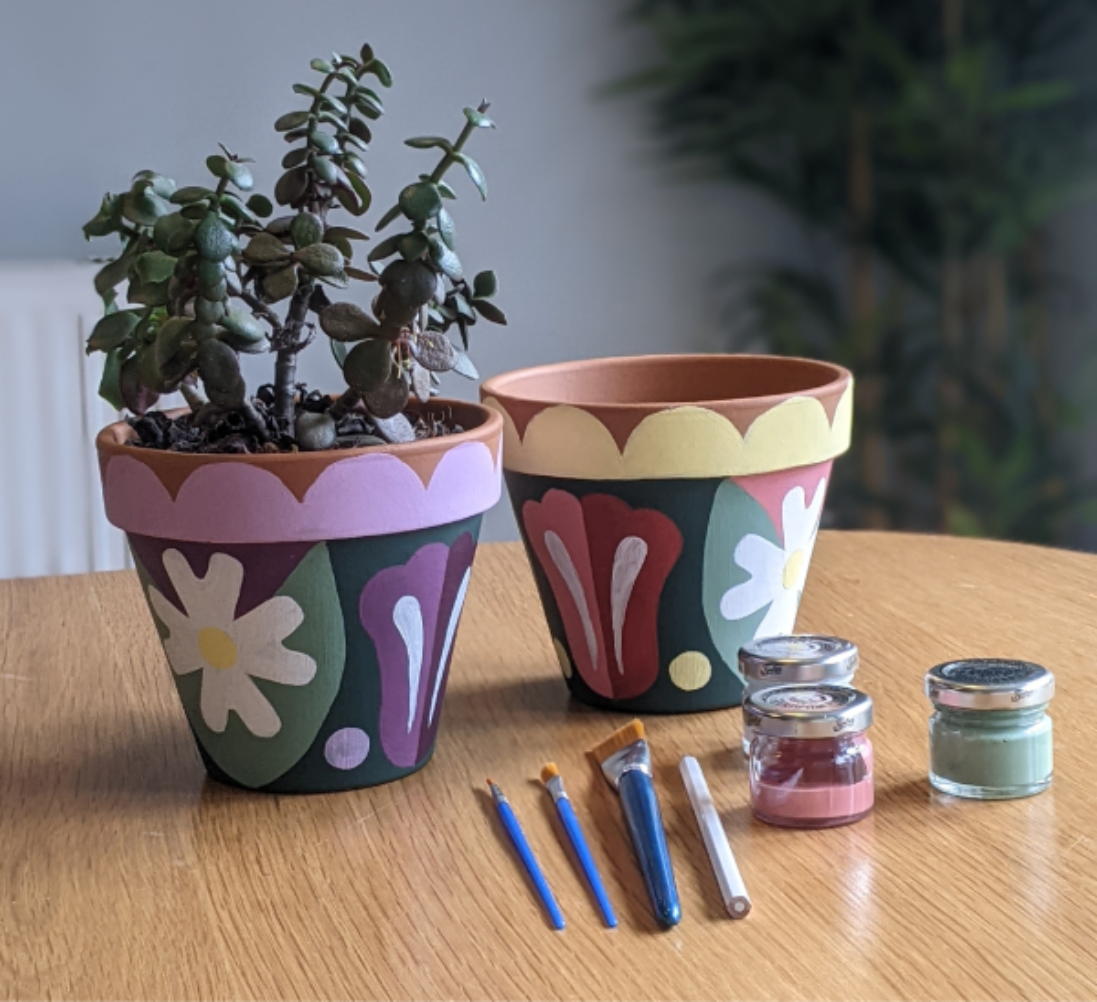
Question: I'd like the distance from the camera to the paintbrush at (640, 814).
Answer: 77.6cm

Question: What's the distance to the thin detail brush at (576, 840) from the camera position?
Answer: 76.4cm

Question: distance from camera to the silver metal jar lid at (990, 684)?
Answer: 79.3cm

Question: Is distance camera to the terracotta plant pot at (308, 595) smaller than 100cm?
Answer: yes

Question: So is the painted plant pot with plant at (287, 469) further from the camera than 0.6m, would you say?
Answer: yes

